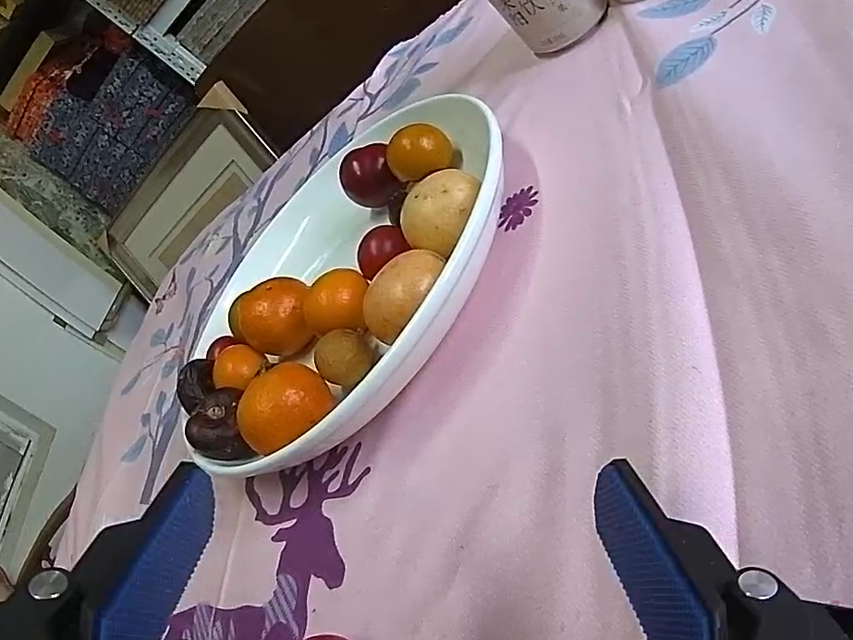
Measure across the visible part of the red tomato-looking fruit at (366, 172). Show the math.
Physical size ≈ 4.0 cm
Opposite edges: (358, 147), (377, 207)
Size in the image = √((377 − 358)² + (207 − 147)²) = 63 px
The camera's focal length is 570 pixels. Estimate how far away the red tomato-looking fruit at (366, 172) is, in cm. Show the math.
Distance = focal length × physical size ÷ size in the image = 570 × 4.0 ÷ 63 = 36.2 cm
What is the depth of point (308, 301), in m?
0.29
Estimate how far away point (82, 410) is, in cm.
133.6
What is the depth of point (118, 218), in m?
1.41
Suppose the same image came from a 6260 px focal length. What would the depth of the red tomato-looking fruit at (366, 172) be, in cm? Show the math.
Distance = focal length × physical size ÷ size in the image = 6260 × 4.0 ÷ 63 = 397.5 cm
